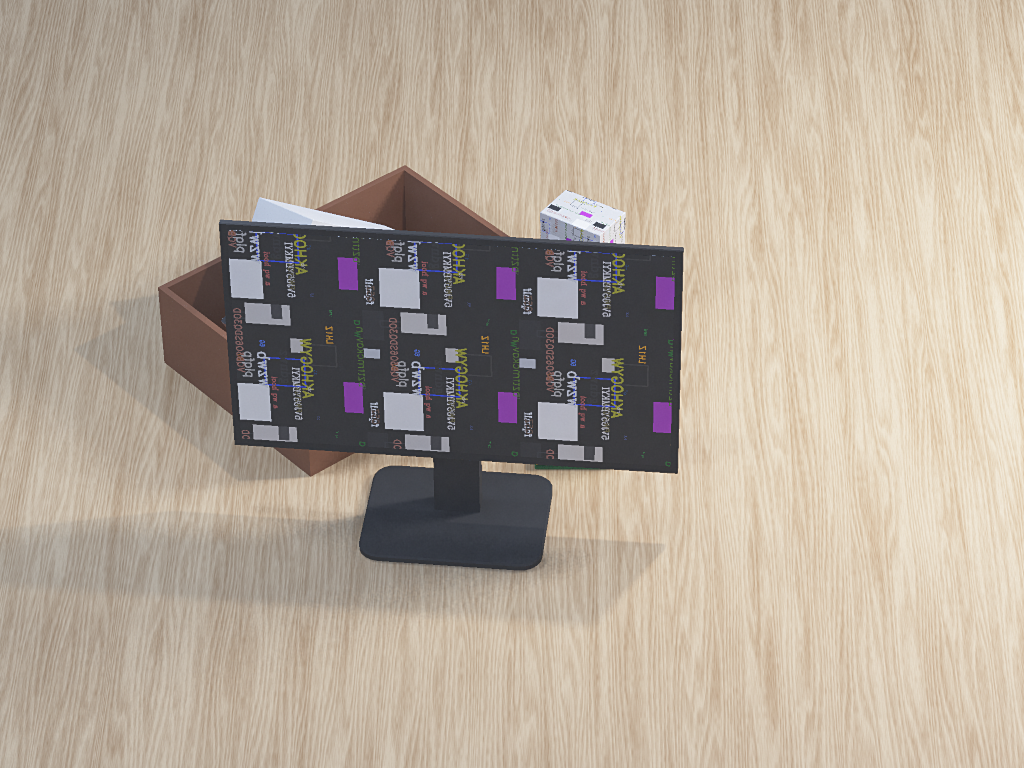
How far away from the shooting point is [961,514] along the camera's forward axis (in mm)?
4457

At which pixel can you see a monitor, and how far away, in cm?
[454,370], 430.7 cm

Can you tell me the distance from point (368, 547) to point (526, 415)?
254 mm

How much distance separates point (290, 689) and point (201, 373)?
1.837 ft

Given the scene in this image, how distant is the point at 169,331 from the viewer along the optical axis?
4653 millimetres

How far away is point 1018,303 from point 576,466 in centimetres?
73.4

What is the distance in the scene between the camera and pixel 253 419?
4388 millimetres

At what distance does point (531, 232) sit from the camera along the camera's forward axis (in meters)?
4.912

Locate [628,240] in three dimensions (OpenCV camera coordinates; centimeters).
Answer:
(15.4, -19.0, 489.6)

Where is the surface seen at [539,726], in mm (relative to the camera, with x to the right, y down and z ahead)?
(31, 387, 4178)

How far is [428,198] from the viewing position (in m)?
4.801

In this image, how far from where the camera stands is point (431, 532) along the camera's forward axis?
4425 mm

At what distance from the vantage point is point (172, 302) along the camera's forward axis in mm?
4613

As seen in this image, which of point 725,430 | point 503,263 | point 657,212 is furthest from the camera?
point 657,212

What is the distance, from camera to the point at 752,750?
13.598 feet

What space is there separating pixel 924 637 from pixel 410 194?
3.219 ft

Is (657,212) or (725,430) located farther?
(657,212)

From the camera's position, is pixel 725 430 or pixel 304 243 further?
pixel 725 430
